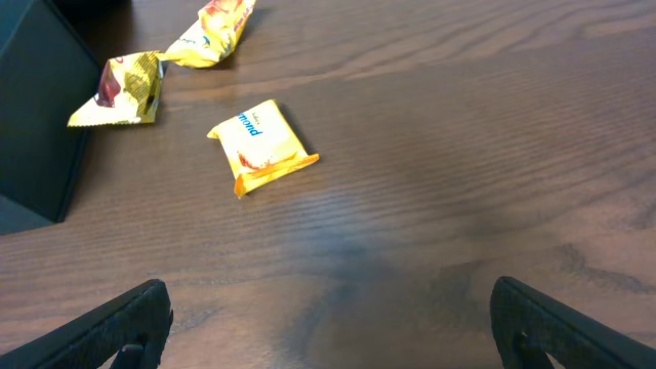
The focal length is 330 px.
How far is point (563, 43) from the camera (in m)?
0.30
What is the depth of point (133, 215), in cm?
23.7
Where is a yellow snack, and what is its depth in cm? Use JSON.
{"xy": [124, 103], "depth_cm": 26.0}
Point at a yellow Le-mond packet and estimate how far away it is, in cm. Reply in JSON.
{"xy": [264, 152], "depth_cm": 22.7}
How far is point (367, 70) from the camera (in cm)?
30.1
